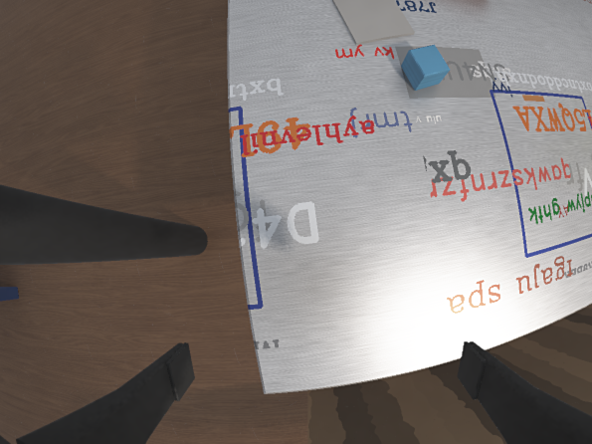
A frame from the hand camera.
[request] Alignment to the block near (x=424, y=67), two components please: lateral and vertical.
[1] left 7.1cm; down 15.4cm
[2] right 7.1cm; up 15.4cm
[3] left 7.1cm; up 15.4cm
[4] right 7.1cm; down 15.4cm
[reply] 2
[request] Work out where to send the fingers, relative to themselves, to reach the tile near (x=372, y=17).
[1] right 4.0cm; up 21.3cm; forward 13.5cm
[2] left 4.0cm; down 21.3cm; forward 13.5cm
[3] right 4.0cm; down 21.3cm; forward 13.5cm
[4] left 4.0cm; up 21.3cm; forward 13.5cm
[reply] 1
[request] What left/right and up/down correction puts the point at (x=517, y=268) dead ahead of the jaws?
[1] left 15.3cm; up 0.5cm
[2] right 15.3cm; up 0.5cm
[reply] 2
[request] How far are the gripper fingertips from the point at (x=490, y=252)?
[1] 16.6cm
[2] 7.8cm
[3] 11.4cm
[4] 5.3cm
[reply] 1
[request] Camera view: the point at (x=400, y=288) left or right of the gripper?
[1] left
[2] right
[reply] 2
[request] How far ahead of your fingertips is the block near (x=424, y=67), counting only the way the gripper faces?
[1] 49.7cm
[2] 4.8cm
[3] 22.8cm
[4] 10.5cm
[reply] 4
